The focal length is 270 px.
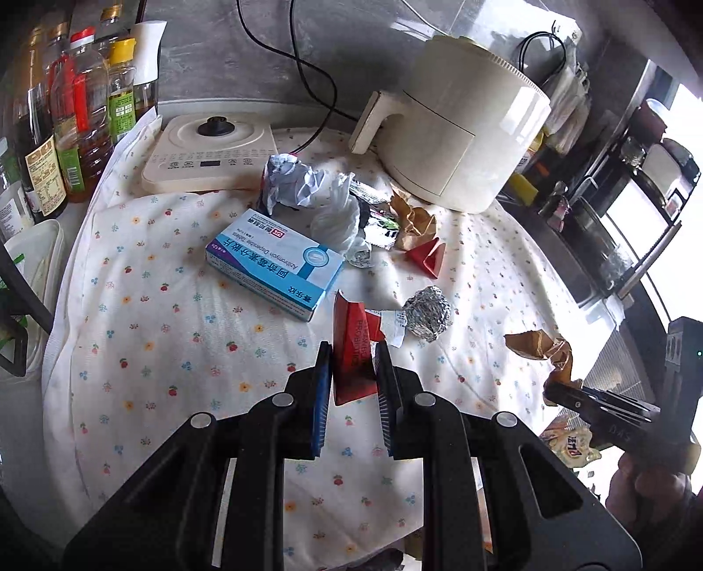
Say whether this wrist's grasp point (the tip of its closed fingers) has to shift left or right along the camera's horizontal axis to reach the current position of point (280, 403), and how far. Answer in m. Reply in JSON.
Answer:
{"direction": "left", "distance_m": 0.021}

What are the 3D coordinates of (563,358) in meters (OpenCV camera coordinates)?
(0.187, 0.068, 0.176)

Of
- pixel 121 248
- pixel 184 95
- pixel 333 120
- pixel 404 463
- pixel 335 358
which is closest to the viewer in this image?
pixel 335 358

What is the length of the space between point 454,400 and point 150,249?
1.005 feet

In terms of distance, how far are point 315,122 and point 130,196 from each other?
1.152ft

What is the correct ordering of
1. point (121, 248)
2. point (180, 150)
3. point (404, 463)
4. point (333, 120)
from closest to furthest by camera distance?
point (404, 463) < point (121, 248) < point (180, 150) < point (333, 120)

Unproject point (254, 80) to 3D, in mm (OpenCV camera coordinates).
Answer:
(-166, -344, 346)

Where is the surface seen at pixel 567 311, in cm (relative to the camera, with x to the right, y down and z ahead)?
(37.0, 5.1, 35.0)

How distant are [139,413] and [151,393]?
1.8cm

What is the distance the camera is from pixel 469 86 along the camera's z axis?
10.02 inches

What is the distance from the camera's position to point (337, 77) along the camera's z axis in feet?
1.280

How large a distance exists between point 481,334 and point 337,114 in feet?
1.471

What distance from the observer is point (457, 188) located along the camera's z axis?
1.203 feet

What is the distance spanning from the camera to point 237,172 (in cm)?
26.3

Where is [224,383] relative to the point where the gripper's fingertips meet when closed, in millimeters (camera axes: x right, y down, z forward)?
(-87, 35, 31)

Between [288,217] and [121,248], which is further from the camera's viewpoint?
[288,217]

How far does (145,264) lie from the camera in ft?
0.623

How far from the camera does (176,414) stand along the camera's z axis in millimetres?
135

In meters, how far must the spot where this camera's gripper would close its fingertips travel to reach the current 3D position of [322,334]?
0.084

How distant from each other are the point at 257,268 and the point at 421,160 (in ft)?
0.919

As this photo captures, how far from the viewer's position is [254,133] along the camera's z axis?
33.3 centimetres

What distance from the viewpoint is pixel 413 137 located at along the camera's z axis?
344mm

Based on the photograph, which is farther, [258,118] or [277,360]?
[258,118]

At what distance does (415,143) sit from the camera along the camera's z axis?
345 millimetres

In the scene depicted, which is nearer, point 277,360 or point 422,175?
point 277,360

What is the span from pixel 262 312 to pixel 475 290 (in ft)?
0.804

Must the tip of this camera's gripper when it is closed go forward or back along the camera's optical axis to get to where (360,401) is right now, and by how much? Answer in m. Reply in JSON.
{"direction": "forward", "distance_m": 0.054}
